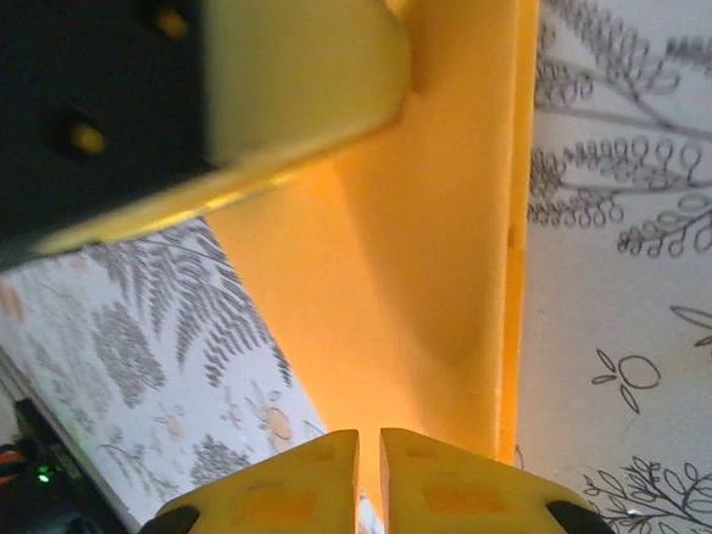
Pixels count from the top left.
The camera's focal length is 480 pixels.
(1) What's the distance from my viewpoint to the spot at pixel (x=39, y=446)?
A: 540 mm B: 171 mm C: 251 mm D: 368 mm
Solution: D
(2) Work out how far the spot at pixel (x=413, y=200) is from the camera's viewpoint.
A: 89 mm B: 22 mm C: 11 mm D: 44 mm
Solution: A
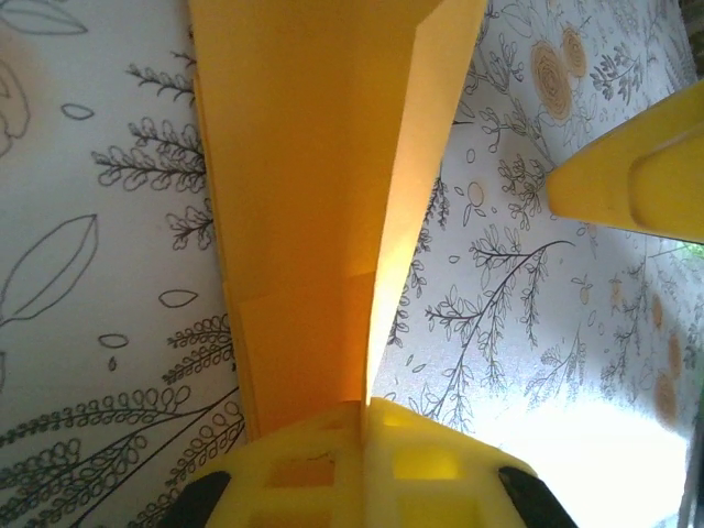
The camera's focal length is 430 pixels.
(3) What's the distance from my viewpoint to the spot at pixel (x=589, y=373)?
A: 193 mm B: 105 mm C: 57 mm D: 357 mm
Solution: A
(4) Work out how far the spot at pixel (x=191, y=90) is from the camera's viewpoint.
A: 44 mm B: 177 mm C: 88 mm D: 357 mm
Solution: C
